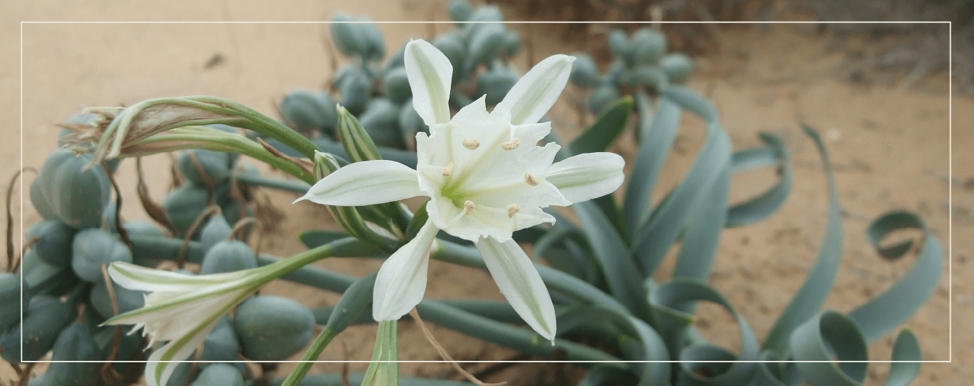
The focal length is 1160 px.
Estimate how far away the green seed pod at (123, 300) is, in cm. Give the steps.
Opposite edges: (89, 294), (142, 306)
Real size ~ 2.0 cm
Size in the image = sqrt((142 - 89)**2 + (306 - 294)**2) = 54 px
Depth = focal length * real size / size in the image = 1160 * 2.0 / 54 = 43.0 cm
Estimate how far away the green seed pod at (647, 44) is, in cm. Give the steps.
Opposite edges: (649, 28), (649, 64)
Real size ~ 2.1 cm
Size in the image = 64 - 28 = 36 px
Depth = focal length * real size / size in the image = 1160 * 2.1 / 36 = 67.7 cm
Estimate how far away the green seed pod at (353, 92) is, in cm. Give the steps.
Opposite edges: (355, 69), (355, 114)
Real size ~ 2.3 cm
Size in the image = 114 - 69 = 45 px
Depth = focal length * real size / size in the image = 1160 * 2.3 / 45 = 59.3 cm
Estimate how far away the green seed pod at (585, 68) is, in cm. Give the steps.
Opposite edges: (583, 53), (583, 87)
Real size ~ 2.0 cm
Size in the image = 87 - 53 = 34 px
Depth = focal length * real size / size in the image = 1160 * 2.0 / 34 = 68.2 cm
